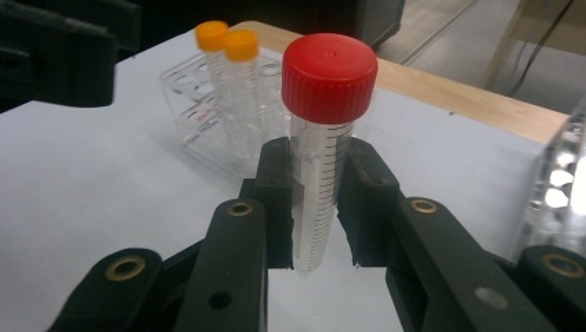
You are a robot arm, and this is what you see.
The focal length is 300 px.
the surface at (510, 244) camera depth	8.3 inches
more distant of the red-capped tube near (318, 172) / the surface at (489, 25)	the surface at (489, 25)
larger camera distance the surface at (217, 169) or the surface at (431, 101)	the surface at (431, 101)
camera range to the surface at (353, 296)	7.5 inches
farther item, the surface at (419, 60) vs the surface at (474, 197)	the surface at (419, 60)
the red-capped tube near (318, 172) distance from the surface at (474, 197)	8.6 inches
